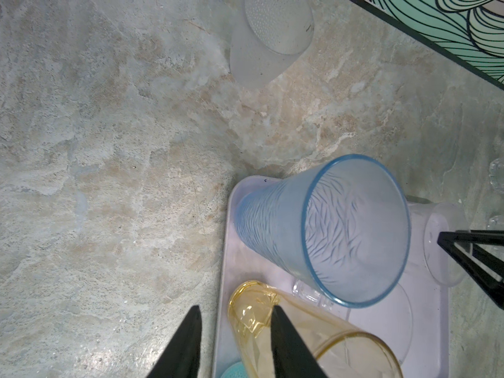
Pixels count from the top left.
The frosted cup at x=346, y=246 is placed, relative to the tray at x=245, y=265, to the right in this shot.
the depth move for the tray at x=245, y=265 to reach the frosted cup at x=346, y=246, relative to the camera, is closer
